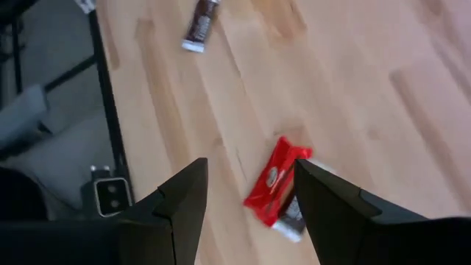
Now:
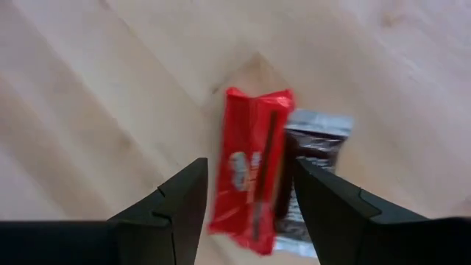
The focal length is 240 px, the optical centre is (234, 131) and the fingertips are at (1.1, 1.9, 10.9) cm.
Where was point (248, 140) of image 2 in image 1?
[282, 164]
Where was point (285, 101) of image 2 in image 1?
[306, 153]
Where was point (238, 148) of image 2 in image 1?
[275, 165]
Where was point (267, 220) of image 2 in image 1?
[275, 207]
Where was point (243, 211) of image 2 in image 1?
[265, 197]
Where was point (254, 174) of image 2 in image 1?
[278, 180]
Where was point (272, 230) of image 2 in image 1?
[276, 214]
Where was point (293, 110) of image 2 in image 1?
[309, 157]
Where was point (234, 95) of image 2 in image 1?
[283, 141]
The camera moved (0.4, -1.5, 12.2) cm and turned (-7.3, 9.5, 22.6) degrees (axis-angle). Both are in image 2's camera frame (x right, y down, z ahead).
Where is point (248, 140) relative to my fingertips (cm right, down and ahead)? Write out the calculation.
Same point in image 1: (282, 164)
Lens distortion: small
Corrected for the turn = (282, 164) rotated by (7.3, -9.5, -22.6) degrees = (245, 121)
Parallax in y = 121 − 140 = -19 px
Pixels from centre = 121 − 131 = -10 px
Depth = (focal length × move down − pixels from centre × move ahead) / parallax = (240 × (-1.5) − (-10) × 12.2) / (-19) = (-360 − (-122)) / (-19) = -238 / (-19) = 12.5 cm
Right of the camera = (x − centre x) × depth / focal length = (248 − 234) × 12.5 / 240 = 0.7 cm
Down from the camera = (y − centre y) × depth / focal length = (140 − 131) × 12.5 / 240 = 0.5 cm
From the fingertips = (right, down, depth) − fingertips = (0.7, 0.5, 12.5) − (1.1, 1.9, 10.9) = (-0.4, -1.4, 1.6) cm
Between the fingers? no
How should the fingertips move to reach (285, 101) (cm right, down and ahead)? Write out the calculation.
Same point in image 1: (306, 153)
Lens distortion: small
Corrected for the turn = (306, 153) rotated by (7.3, -9.5, -22.6) degrees = (262, 102)
Parallax in x = 262 − 285 = -23 px
Pixels from centre = 262 − 234 = 28 px
Depth = (focal length × move right − pixels from centre × move ahead) / parallax = (240 × 0.4 − 28 × 12.2) / (-23) = (96 − 341.6) / (-23) = -245.6 / (-23) = 10.7 cm
Right of the camera = (x − centre x) × depth / focal length = (285 − 234) × 10.7 / 240 = 2.3 cm
Down from the camera = (y − centre y) × depth / focal length = (101 − 131) × 10.7 / 240 = -1.3 cm
From the fingertips = (right, down, depth) − fingertips = (2.3, -1.3, 10.7) − (1.1, 1.9, 10.9) = (1.2, -3.2, -0.2) cm
Between the fingers? no
